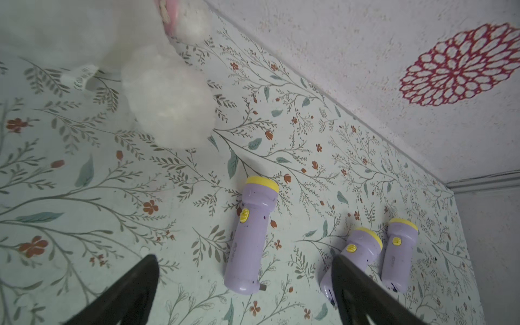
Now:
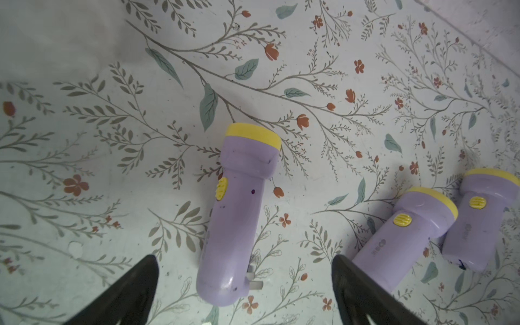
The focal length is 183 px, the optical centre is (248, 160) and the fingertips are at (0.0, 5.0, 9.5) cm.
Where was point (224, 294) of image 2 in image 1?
[246, 284]
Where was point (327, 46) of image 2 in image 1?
[300, 134]
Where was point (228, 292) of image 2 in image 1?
[249, 284]
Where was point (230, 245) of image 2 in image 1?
[251, 251]
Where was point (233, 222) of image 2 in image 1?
[253, 236]
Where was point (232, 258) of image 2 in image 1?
[252, 260]
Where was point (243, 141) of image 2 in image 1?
[259, 187]
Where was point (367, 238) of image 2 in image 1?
[331, 263]
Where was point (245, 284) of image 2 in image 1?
[257, 282]
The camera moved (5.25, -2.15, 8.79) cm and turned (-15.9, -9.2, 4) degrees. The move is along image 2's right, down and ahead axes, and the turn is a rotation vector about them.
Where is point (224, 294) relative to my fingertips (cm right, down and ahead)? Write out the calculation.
Same point in image 1: (246, 284)
Lens distortion: small
Corrected for the turn = (246, 284) rotated by (15.9, 9.2, -4) degrees = (280, 220)
Shift in y = 220 - 294 = -74 px
Pixels from centre = 220 - 160 = 60 px
Depth = (focal length × move down - pixels from centre × move ahead) / shift = (183 × (-2.15) - 60 × 8.79) / (-74) = (-393.45 - 527.4) / (-74) = -920.85 / (-74) = 12.4 cm
Right of the camera ≈ -1.6 cm
Down from the camera ≈ 8.5 cm
Offset = (right, down, depth) - fingertips = (-1.6, 8.5, 12.4) - (0.0, 5.0, 9.5) = (-1.6, 3.5, 2.9) cm
Between the fingers? no
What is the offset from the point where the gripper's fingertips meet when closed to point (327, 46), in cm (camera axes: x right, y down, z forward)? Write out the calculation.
Same point in image 1: (300, 134)
Lens distortion: small, but non-square pixels can throw off triangulation
Estimated depth ≈ 20.6 cm
Right of the camera ≈ 9.1 cm
Down from the camera ≈ -12.2 cm
Offset = (right, down, depth) - fingertips = (9.1, -12.2, 20.6) - (0.0, 5.0, 9.5) = (9.1, -17.2, 11.1) cm
Between the fingers? no
